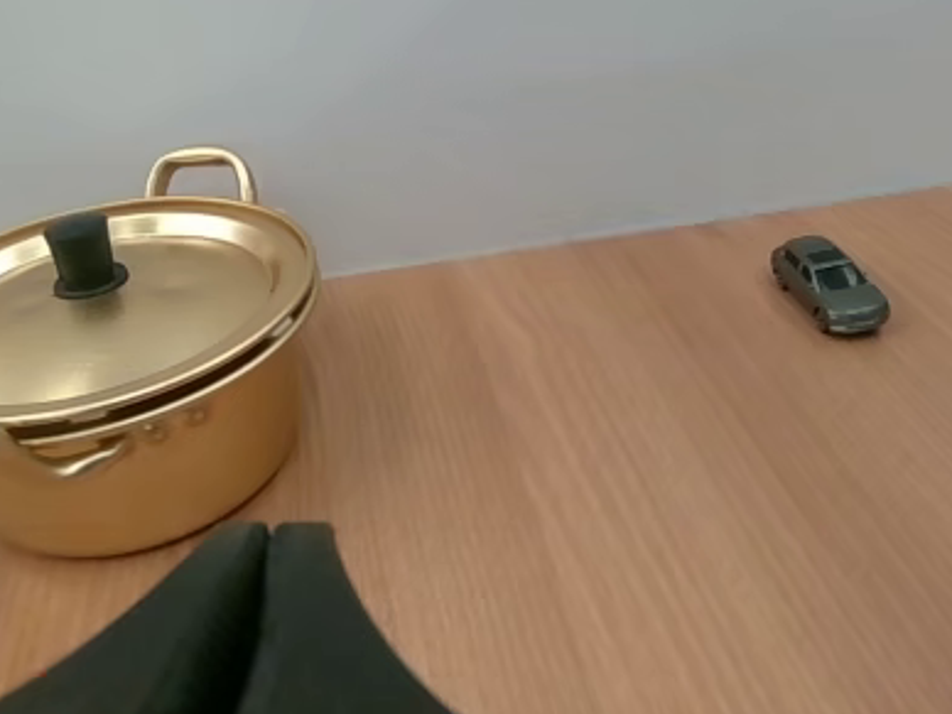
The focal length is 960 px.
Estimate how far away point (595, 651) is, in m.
0.275
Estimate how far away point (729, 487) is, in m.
0.328
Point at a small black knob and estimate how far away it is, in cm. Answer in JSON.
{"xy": [92, 273], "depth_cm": 34.2}
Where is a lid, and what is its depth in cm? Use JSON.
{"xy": [74, 317], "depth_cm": 33.0}
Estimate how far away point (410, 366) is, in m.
0.420
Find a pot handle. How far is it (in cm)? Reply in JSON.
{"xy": [182, 158], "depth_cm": 43.0}
